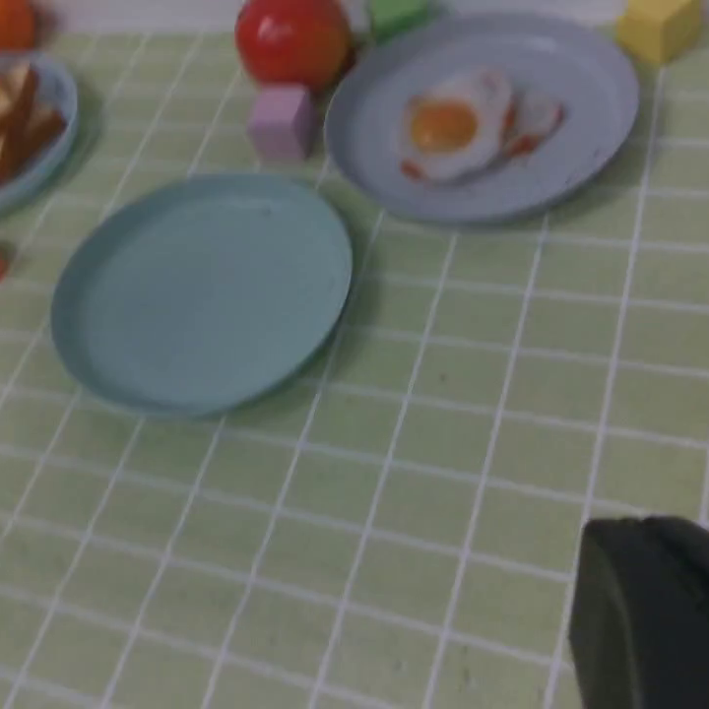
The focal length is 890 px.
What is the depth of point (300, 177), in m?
0.580
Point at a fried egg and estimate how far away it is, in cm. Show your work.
Position in the image: (460, 114)
Edge pixels: (399, 147), (514, 105)
Apparent size = sqrt((514 - 399)^2 + (147 - 105)^2) = 122 px
Real size ≈ 7.3 cm
Depth = focal length * real size / apparent size = 890 * 7.3 / 122 = 53.3 cm
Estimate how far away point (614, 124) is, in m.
0.521
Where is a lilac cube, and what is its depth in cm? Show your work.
Position in the image: (281, 121)
Edge pixels: (281, 85), (281, 161)
Apparent size = 161 - 85 = 76 px
Real size ≈ 4.8 cm
Depth = focal length * real size / apparent size = 890 * 4.8 / 76 = 56.2 cm
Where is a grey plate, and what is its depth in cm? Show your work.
Position in the image: (561, 60)
Edge pixels: (326, 118), (634, 118)
Apparent size = 634 - 326 = 308 px
Real size ≈ 18.7 cm
Depth = focal length * real size / apparent size = 890 * 18.7 / 308 = 54.0 cm
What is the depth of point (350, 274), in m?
0.499
